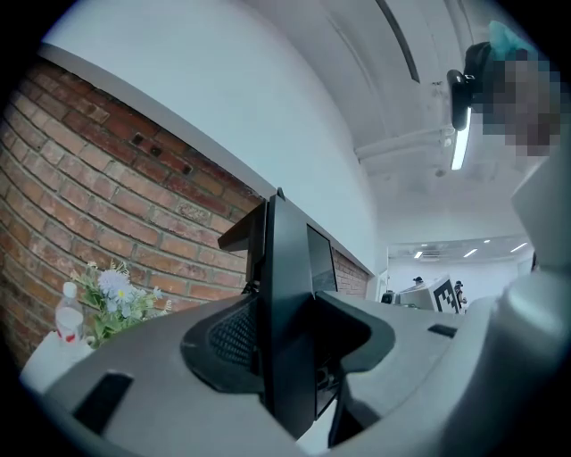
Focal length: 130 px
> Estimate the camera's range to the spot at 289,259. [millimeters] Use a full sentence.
The range from the camera to the spot at 289,259 is 104 mm.
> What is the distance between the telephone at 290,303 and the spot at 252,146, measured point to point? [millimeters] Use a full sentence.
The telephone at 290,303 and the spot at 252,146 are 457 mm apart.
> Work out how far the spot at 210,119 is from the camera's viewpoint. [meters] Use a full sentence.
Measured from the camera, the spot at 210,119 is 0.290 m away.
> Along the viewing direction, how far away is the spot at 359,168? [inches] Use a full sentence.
Along the camera's viewing axis, the spot at 359,168 is 67.2 in out.
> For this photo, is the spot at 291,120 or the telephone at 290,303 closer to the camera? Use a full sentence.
Of the spot at 291,120 and the telephone at 290,303, the one in front from the camera's view is the telephone at 290,303.
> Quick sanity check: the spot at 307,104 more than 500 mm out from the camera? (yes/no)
Yes.
